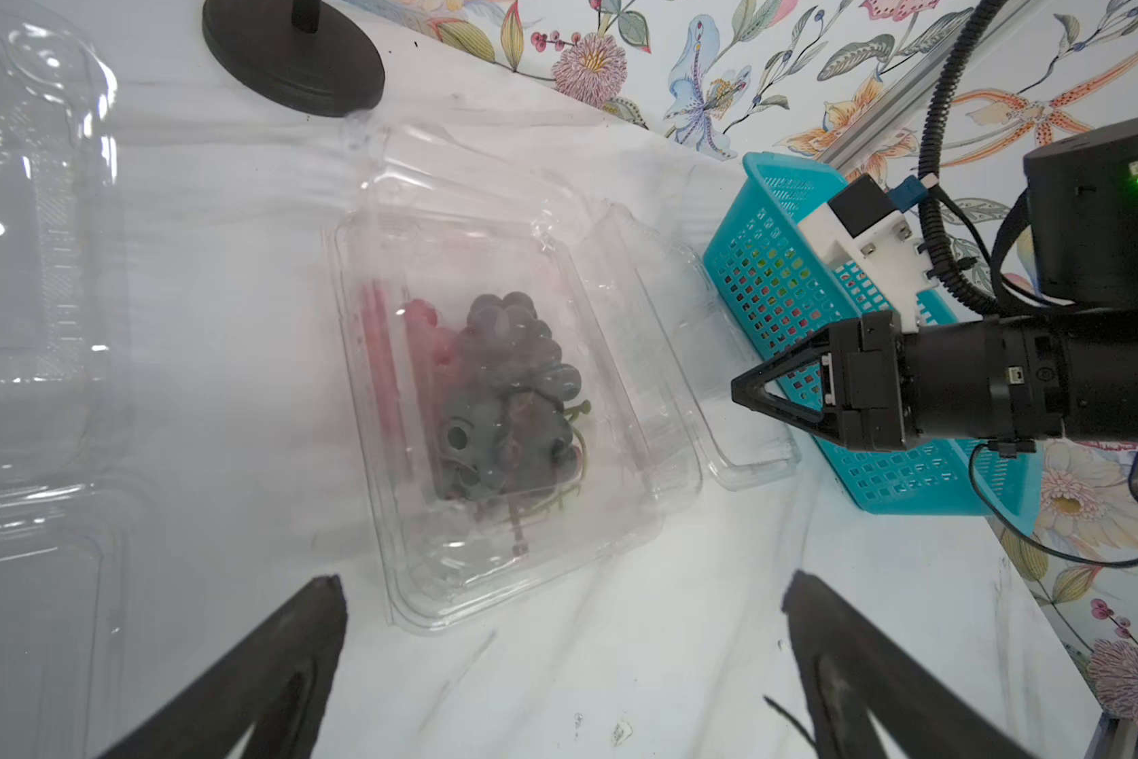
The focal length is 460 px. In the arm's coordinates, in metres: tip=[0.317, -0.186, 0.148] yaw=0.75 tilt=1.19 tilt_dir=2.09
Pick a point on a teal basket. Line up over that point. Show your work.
Teal basket: at (779, 289)
Going straight down, the gripper lands at: (400, 661)
Offset right in the picture ≈ 0.261 m
Offset up in the picture ≈ 0.272 m
Picture right, in the arm's axes = (cos(yaw), sin(yaw)) = (cos(0.75), sin(0.75)) = (0.732, 0.682)
Picture up, in the arm's axes = (-sin(yaw), cos(yaw)) = (-0.682, 0.732)
Move = offset right × picture right + offset up × picture up = 0.261 × (0.732, 0.682) + 0.272 × (-0.682, 0.732) = (0.006, 0.377) m
Target = tip + move = (0.317, -0.186) + (0.006, 0.377) = (0.323, 0.191) m
Length of the move = √(0.006² + 0.377²) = 0.377 m
Lined up already (within 0.02 m)? 0.377 ≥ 0.02, so no
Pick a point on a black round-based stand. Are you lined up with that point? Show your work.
Black round-based stand: at (281, 39)
Going straight down, the gripper lands at: (400, 661)
Offset right in the picture ≈ -0.155 m
Offset up in the picture ≈ 0.314 m
Picture right, in the arm's axes = (cos(yaw), sin(yaw)) = (cos(0.75), sin(0.75)) = (0.732, 0.682)
Picture up, in the arm's axes = (-sin(yaw), cos(yaw)) = (-0.682, 0.732)
Move = offset right × picture right + offset up × picture up = -0.155 × (0.732, 0.682) + 0.314 × (-0.682, 0.732) = (-0.328, 0.124) m
Target = tip + move = (0.317, -0.186) + (-0.328, 0.124) = (-0.011, -0.062) m
Length of the move = √((-0.328)² + 0.124²) = 0.351 m
Lined up (within 0.02 m)? 0.351 ≥ 0.02, so no
